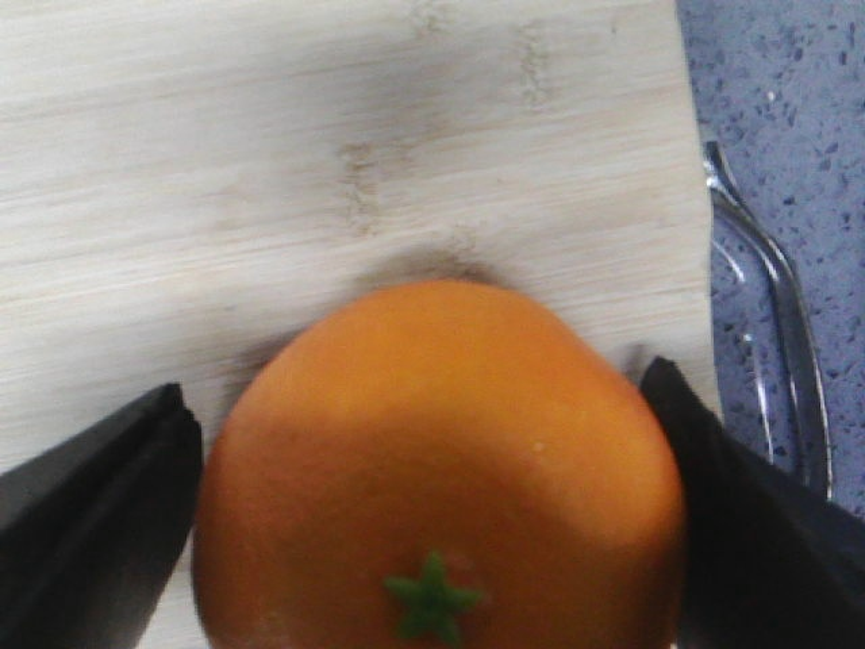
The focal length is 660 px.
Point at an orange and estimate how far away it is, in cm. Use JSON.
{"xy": [437, 440], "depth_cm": 8.1}
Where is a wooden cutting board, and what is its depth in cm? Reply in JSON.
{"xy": [223, 168], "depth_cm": 13.2}
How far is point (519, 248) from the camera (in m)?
0.134
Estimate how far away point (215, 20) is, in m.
0.132
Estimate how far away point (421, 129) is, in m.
0.134
